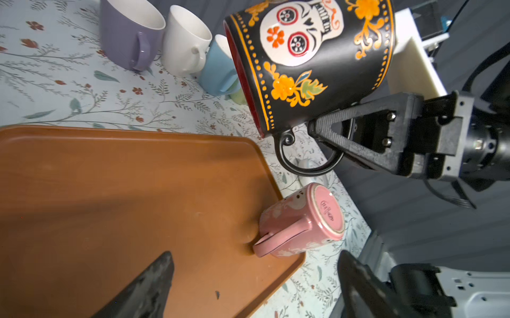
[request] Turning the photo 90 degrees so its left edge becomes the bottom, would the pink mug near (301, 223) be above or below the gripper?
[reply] above
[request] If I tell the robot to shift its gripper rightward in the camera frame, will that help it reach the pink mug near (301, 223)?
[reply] yes
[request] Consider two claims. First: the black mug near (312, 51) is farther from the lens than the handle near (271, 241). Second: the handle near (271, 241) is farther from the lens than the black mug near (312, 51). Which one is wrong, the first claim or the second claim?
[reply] the first claim
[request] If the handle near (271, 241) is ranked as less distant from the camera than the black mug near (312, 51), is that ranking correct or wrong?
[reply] wrong
